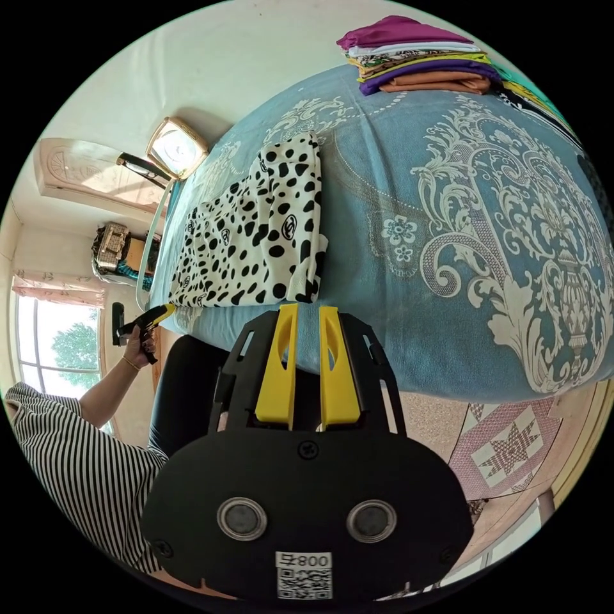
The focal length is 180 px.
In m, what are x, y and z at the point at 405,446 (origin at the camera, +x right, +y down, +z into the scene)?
(0.032, 0.043, 0.043)

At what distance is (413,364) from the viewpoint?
143mm

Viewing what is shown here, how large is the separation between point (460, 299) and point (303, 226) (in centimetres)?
19.3

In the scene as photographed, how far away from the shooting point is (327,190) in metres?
0.22

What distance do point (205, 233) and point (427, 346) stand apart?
0.50m

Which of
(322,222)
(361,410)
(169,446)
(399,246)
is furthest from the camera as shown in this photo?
(169,446)

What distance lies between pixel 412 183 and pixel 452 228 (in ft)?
0.24

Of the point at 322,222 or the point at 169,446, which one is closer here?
the point at 322,222

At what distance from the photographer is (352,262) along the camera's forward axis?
0.621ft

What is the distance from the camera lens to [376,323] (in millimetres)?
165

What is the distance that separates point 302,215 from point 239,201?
20.3 cm

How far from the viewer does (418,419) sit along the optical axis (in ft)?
1.72

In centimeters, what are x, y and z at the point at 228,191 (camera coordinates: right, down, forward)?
(-19.8, -31.2, 37.2)

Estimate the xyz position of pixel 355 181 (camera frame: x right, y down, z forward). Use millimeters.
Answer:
(67, -178, 200)

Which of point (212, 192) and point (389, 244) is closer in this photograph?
point (389, 244)

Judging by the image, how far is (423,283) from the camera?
0.482 ft

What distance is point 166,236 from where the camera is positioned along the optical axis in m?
0.76

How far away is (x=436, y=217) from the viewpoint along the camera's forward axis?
5.68 inches

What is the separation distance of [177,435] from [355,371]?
18.00 inches

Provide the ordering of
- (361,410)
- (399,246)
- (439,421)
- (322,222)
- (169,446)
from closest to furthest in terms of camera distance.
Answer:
(361,410)
(399,246)
(322,222)
(169,446)
(439,421)

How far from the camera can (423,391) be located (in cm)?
14.2

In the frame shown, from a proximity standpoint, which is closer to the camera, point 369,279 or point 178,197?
point 369,279

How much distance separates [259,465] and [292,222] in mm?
249
